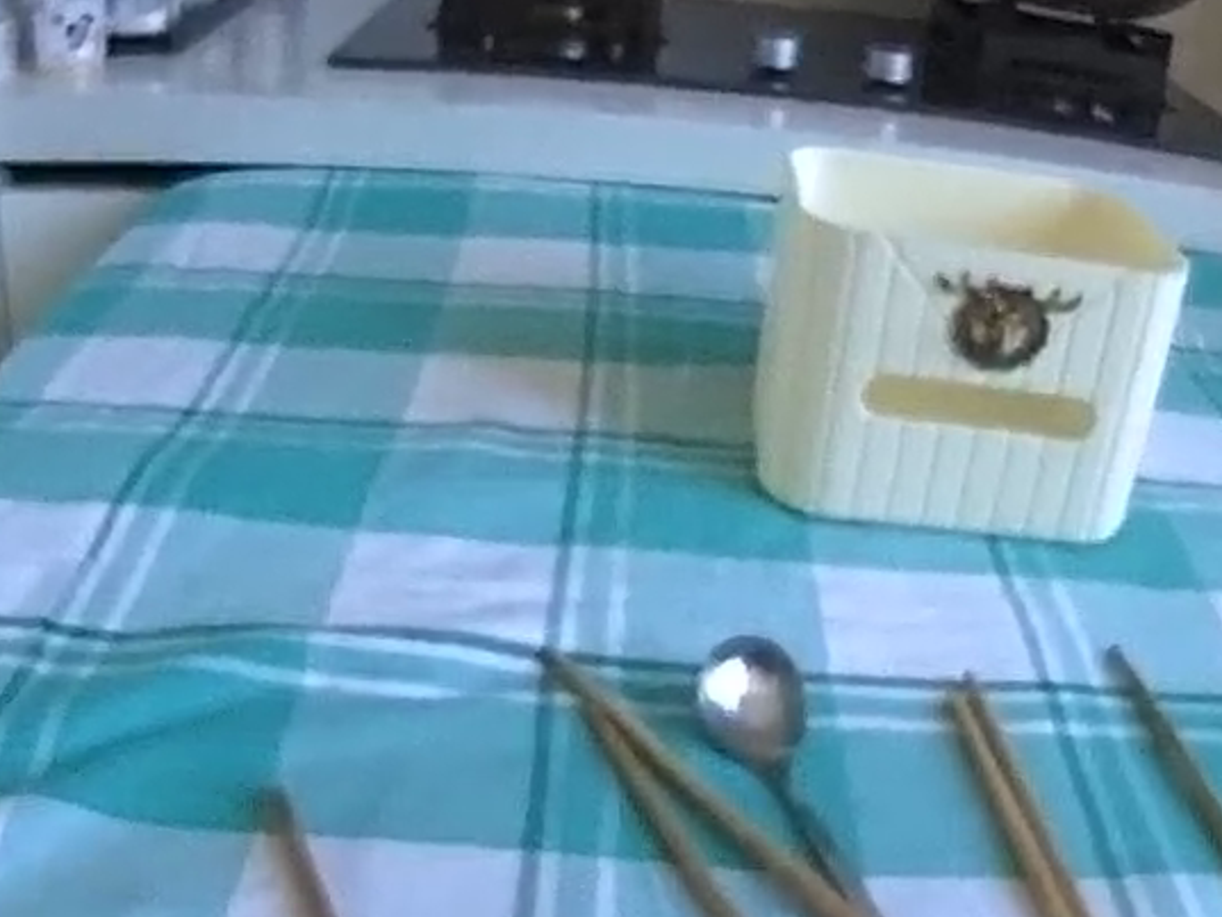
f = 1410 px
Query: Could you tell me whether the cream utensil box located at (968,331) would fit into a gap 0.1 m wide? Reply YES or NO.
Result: NO.
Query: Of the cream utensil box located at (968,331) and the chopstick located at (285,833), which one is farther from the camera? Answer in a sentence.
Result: Ranking the chopstick located at (285,833) and the cream utensil box located at (968,331) by depth, the farther comes out as the cream utensil box.
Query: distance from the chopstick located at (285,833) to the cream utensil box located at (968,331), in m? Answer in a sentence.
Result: The distance from the chopstick located at (285,833) to the cream utensil box located at (968,331) is 0.311 m.
